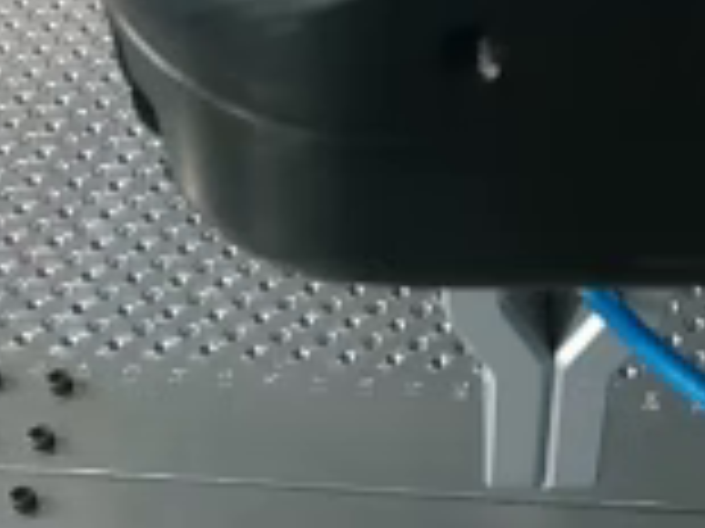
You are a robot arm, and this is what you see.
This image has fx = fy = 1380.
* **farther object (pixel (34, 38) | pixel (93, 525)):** pixel (34, 38)
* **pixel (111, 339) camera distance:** 60.1 centimetres
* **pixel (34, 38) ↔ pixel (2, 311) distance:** 19.9 centimetres
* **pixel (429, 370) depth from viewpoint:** 58.2 centimetres
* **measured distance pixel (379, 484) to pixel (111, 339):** 14.0 centimetres
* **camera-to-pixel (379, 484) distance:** 54.0 centimetres
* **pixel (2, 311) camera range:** 61.4 centimetres
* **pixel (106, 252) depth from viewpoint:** 63.9 centimetres
